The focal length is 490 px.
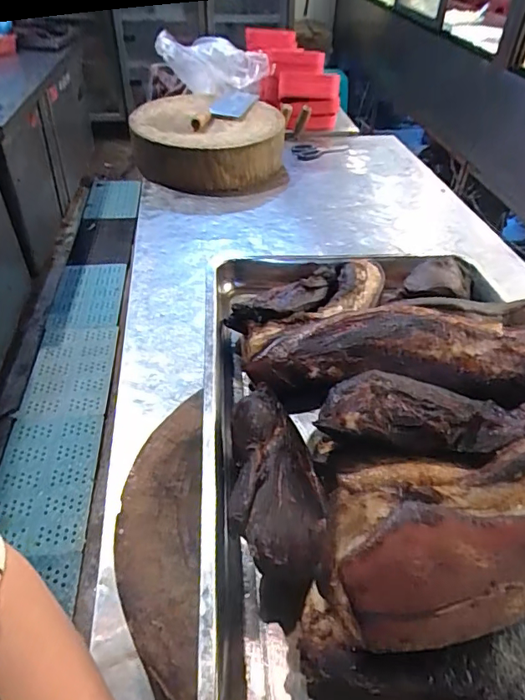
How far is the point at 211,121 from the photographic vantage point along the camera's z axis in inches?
48.81

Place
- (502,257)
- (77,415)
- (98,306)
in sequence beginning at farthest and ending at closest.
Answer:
1. (98,306)
2. (77,415)
3. (502,257)

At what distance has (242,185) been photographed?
47.86 inches

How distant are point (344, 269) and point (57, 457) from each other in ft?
4.115

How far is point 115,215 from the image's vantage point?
2602 millimetres

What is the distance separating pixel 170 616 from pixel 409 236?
3.160 feet

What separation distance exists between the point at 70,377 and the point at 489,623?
1.704 m

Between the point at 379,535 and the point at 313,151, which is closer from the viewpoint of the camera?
the point at 379,535

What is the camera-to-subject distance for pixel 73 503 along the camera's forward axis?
4.677 feet

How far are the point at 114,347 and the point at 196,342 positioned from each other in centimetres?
124.2

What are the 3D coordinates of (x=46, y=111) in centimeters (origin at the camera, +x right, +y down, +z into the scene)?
(-86.9, -95.9, 195.0)

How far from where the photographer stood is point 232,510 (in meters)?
0.353

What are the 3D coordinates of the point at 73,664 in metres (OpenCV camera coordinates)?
(-0.115, 0.192, 0.297)

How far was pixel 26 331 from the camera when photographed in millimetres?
1930

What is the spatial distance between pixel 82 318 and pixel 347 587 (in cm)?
205.7

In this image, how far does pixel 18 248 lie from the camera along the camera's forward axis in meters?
1.667

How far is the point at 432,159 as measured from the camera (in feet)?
8.078

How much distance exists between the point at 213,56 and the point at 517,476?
134.2 cm

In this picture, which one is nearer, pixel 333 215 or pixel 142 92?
pixel 333 215

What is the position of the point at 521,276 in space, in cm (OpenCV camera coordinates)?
(57.1, -16.3, 107.1)

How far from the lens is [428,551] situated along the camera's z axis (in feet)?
0.947

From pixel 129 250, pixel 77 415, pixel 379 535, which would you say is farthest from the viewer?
pixel 129 250

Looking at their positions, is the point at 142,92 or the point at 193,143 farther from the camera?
the point at 142,92
